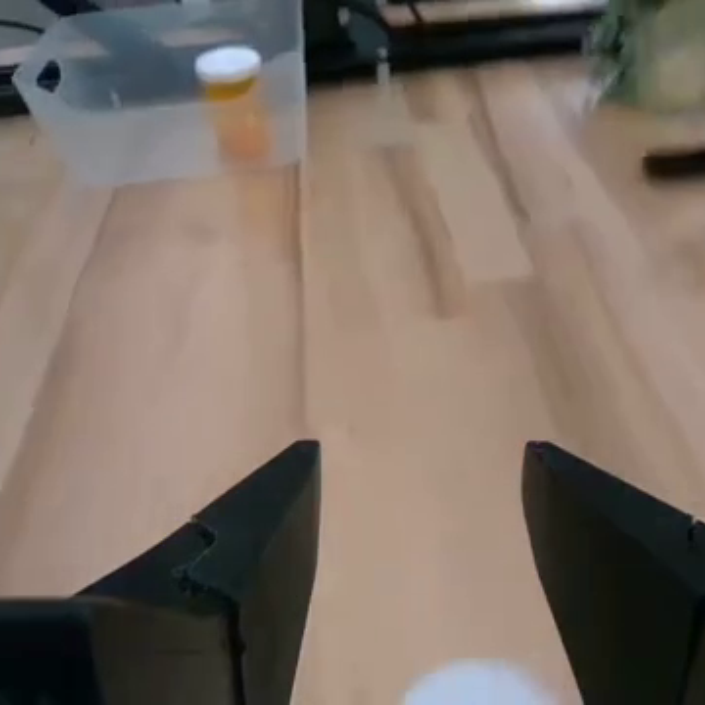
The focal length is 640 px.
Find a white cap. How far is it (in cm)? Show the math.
Pixel: (228, 65)
Endpoints: (194, 64), (259, 64)
Size in the image = 259 - 194 = 65 px
Physical size ≈ 4.5 cm
Distance from the camera = focal length * physical size / size in the image = 640 * 4.5 / 65 = 44.3 cm
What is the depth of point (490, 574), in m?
0.245
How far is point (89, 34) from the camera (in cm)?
50.0
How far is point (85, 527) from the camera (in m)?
0.269
